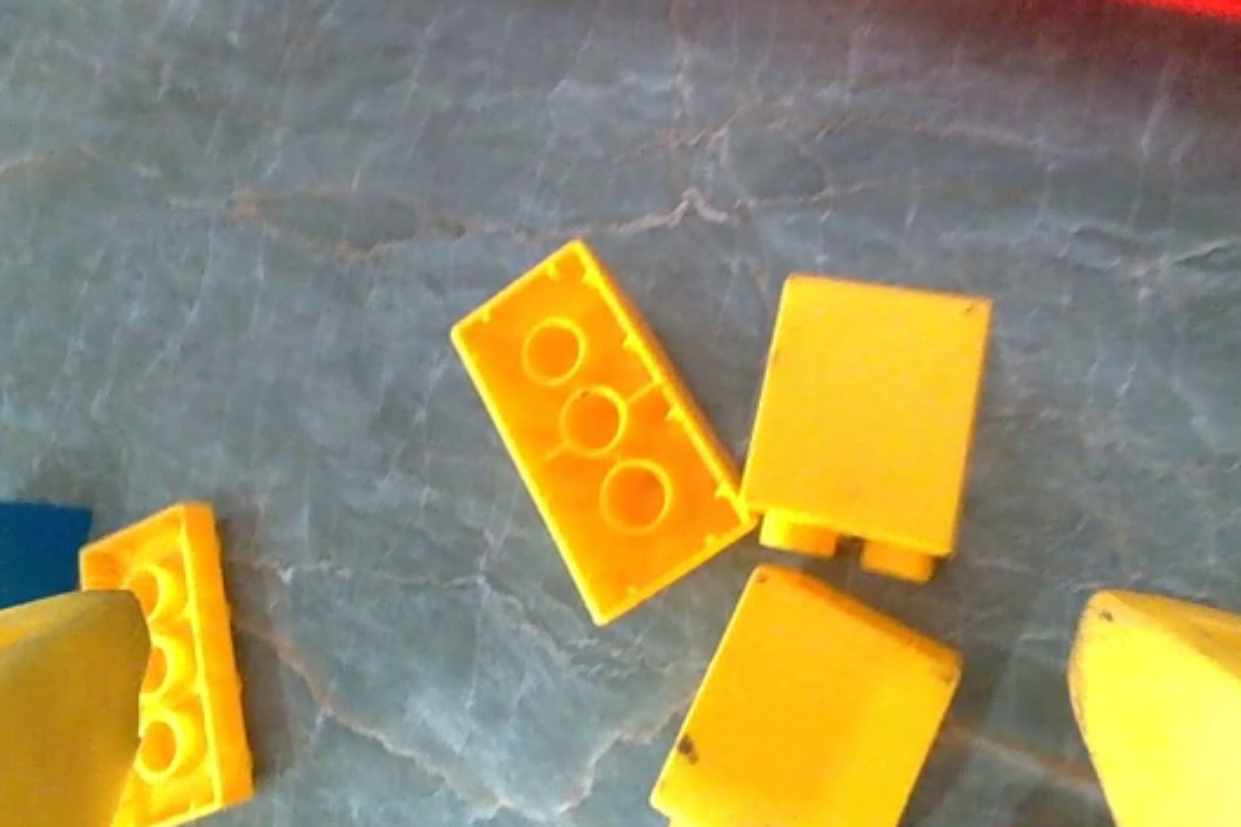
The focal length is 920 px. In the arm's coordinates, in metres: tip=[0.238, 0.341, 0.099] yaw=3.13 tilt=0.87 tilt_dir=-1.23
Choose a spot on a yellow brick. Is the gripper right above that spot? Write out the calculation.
Yellow brick: at (795, 762)
Spot straight below the gripper: (741, 631)
Error right in the image ≈ 0.007 m
Error up in the image ≈ -0.018 m
Image right, in the arm's axes = (cos(yaw), sin(yaw)) = (cos(3.13), sin(3.13)) = (-1.000, 0.012)
Image up, in the arm's axes = (-sin(yaw), cos(yaw)) = (-0.012, -1.000)
Move = error right × image right + error up × image up = 0.007 × (-1.000, 0.012) + (-0.018) × (-0.012, -1.000) = (-0.007, 0.018) m
Target = tip + move = (0.238, 0.341) + (-0.007, 0.018) = (0.231, 0.359) m
Distance to move = √((-0.007)² + 0.018²) = 0.019 m
Lined up (within 0.02 m)? 0.019 < 0.02, so yes
